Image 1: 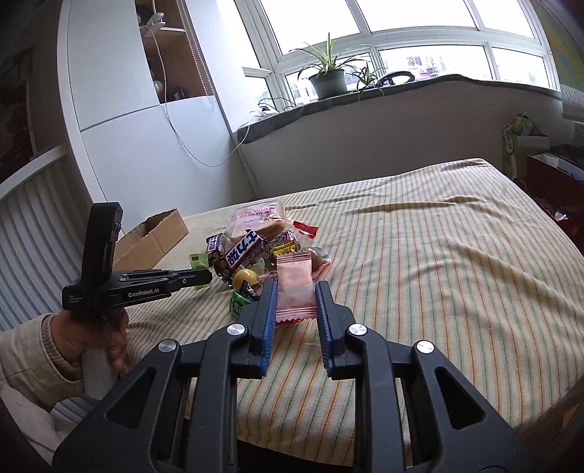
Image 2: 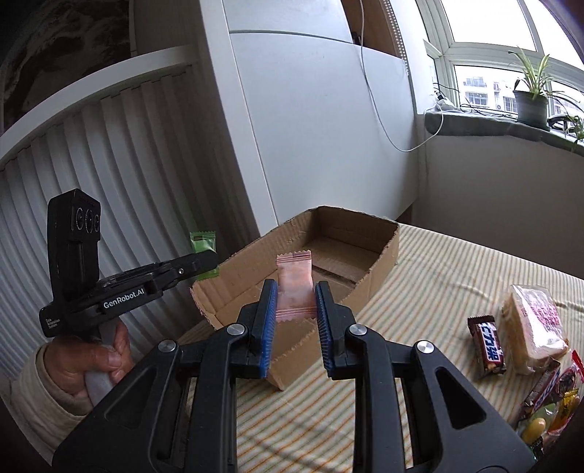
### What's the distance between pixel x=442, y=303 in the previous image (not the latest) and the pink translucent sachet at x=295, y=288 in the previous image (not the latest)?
~11.9 cm

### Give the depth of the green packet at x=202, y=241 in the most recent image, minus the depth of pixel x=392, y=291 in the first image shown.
2.9 cm

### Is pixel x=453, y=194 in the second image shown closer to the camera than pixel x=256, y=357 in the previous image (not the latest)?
No

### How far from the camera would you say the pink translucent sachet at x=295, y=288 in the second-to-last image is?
~12.0 cm

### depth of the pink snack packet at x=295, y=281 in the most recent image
~12.3 cm

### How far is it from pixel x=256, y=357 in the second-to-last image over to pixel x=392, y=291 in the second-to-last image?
~14.2 cm

